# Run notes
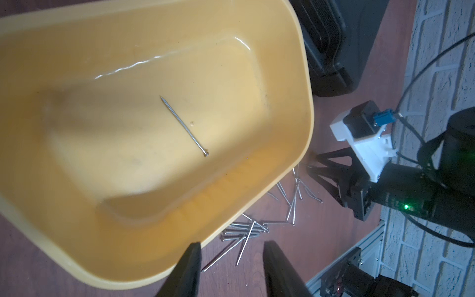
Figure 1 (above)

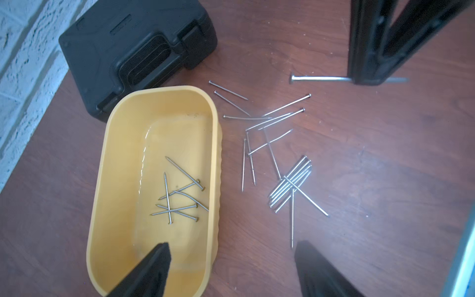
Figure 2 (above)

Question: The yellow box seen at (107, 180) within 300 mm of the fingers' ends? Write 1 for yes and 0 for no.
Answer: 1

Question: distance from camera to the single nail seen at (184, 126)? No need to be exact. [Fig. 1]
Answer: 181 mm.

